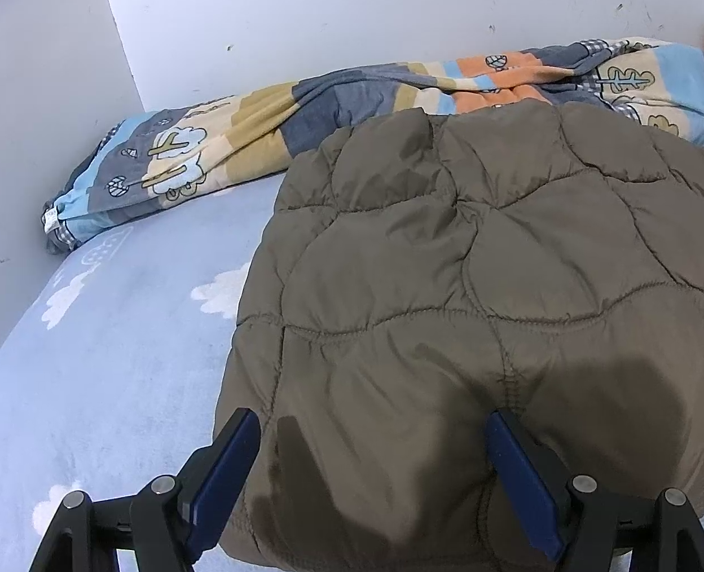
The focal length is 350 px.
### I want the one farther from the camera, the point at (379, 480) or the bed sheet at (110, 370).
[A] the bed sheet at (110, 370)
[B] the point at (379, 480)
A

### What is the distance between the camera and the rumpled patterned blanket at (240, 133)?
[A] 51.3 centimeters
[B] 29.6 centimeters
A

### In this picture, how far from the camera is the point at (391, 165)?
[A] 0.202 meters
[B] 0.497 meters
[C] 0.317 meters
A

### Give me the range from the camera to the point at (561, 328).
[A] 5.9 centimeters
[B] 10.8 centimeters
B

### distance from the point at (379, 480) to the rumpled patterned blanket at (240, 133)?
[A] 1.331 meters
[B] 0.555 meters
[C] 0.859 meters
B

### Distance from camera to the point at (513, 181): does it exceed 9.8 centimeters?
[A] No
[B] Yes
B

